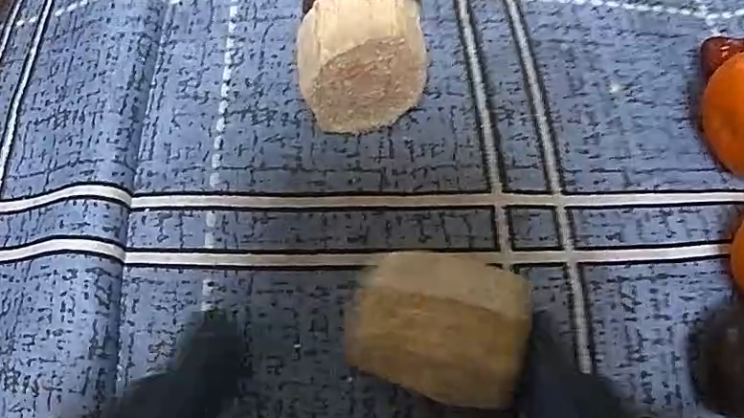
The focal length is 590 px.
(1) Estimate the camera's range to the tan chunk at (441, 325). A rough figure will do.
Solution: About 4 in.
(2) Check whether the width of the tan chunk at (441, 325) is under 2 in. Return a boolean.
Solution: True
